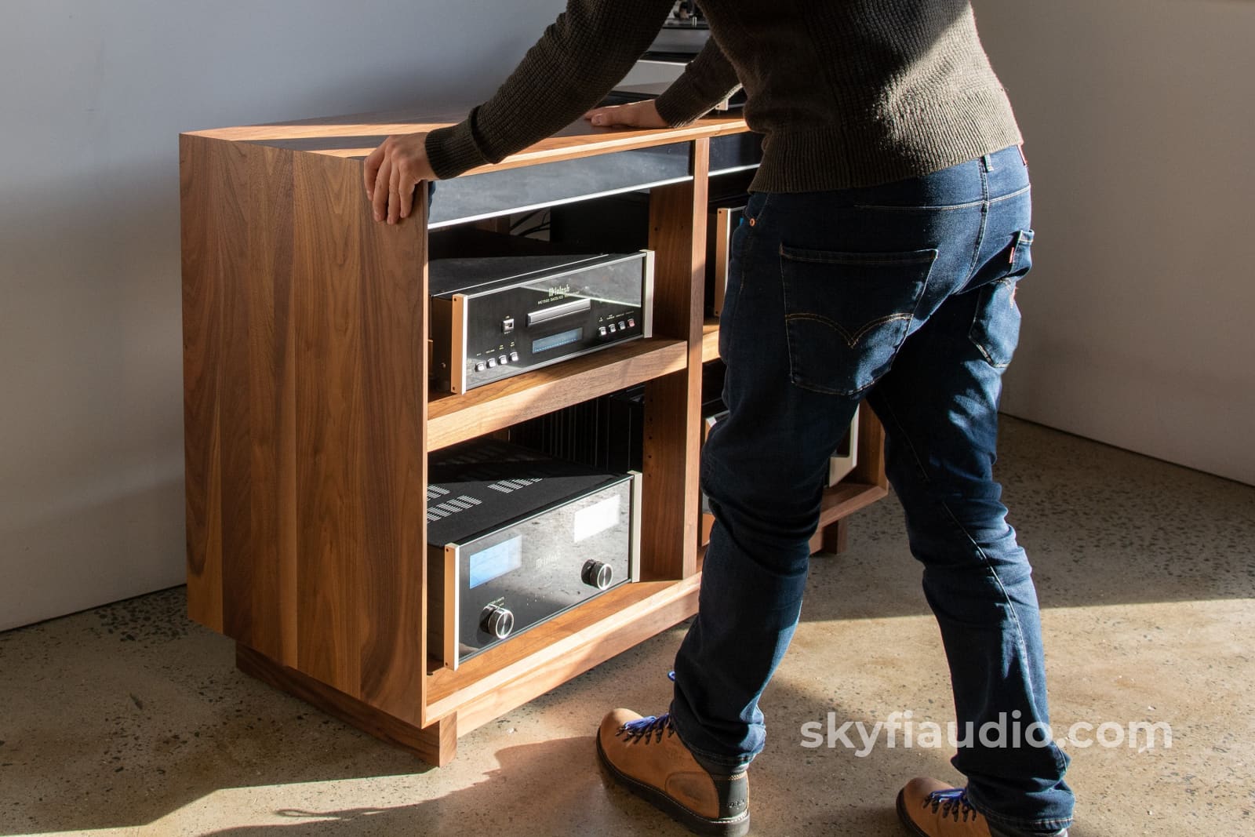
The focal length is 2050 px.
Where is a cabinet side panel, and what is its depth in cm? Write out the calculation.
Location: (326, 418)
Edge pixels: (323, 158), (330, 685)
Span in the image = √((330 − 323)² + (685 − 158)²) = 527 px
Physical span ≈ 74.2 cm
Distance from the camera = focal length × physical span / span in the image = 2050 × 74.2 / 527 = 288.6 cm
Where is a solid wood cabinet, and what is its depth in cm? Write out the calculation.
Location: (376, 420)
Edge pixels: (391, 740), (431, 118)
Span in the image = √((431 − 391)² + (740 − 118)²) = 623 px
Physical span ≈ 90.0 cm
Distance from the camera = focal length × physical span / span in the image = 2050 × 90.0 / 623 = 296.1 cm
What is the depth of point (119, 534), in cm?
339.3
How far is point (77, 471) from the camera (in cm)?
330.2
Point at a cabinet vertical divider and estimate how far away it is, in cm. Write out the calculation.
Location: (683, 384)
Edge pixels: (668, 576), (698, 140)
Span in the image = √((698 − 668)² + (576 − 140)²) = 437 px
Physical span ≈ 69.8 cm
Distance from the camera = focal length × physical span / span in the image = 2050 × 69.8 / 437 = 327.4 cm
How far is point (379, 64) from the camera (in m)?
3.518
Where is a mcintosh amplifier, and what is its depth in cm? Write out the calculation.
Location: (520, 542)
Edge pixels: (430, 595), (638, 474)
Span in the image = √((638 − 430)² + (595 − 474)²) = 241 px
Physical span ≈ 36.2 cm
Distance from the camera = focal length × physical span / span in the image = 2050 × 36.2 / 241 = 307.9 cm
